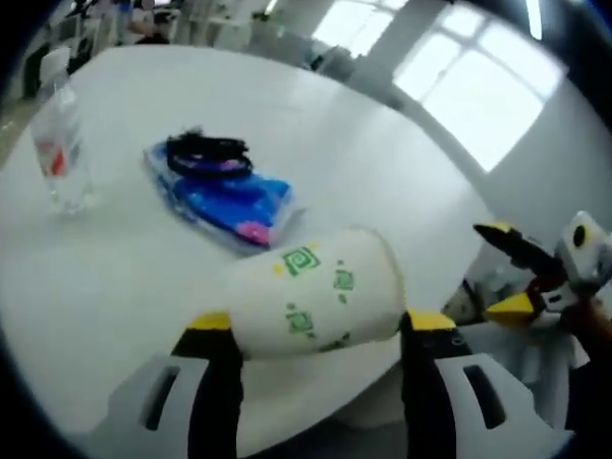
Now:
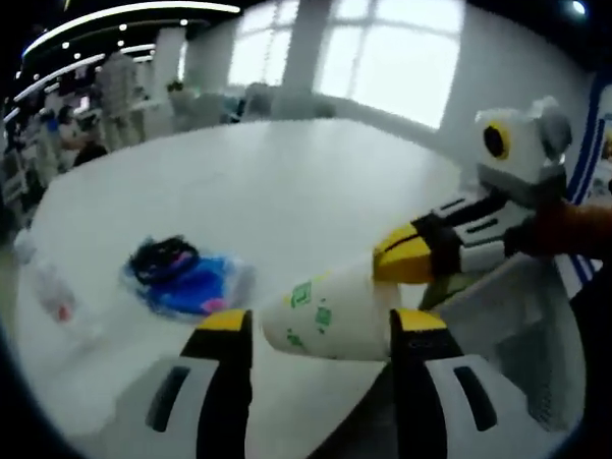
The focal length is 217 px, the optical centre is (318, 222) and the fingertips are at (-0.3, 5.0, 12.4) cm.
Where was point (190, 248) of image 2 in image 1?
[245, 160]
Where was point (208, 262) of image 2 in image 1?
[263, 181]
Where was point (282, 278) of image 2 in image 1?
[329, 227]
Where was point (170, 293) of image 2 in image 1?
[202, 195]
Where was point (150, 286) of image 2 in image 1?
[182, 176]
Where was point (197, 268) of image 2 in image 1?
[247, 181]
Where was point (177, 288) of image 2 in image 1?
[214, 193]
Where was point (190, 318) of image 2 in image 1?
[217, 232]
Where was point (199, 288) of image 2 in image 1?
[241, 204]
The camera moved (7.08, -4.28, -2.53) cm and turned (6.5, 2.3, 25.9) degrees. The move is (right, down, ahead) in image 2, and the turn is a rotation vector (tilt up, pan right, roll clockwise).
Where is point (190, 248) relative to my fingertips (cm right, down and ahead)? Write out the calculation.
Same point in image 1: (245, 160)
Lens distortion: too large to triangulate
Estimated depth ≈ 29.9 cm
Right of the camera ≈ -20.1 cm
Down from the camera ≈ 4.1 cm
From the fingertips = (right, down, depth) − fingertips = (-20.1, 4.1, 29.9) − (-0.3, 5.0, 12.4) = (-19.8, -0.9, 17.5) cm
Between the fingers? no
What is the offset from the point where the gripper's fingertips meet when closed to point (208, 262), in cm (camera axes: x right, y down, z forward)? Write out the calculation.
Same point in image 1: (263, 181)
Lens distortion: too large to triangulate
Estimated depth ≈ 26.7 cm
Right of the camera ≈ -15.0 cm
Down from the camera ≈ 5.4 cm
From the fingertips = (right, down, depth) − fingertips = (-15.0, 5.4, 26.7) − (-0.3, 5.0, 12.4) = (-14.7, 0.4, 14.3) cm
Between the fingers? no
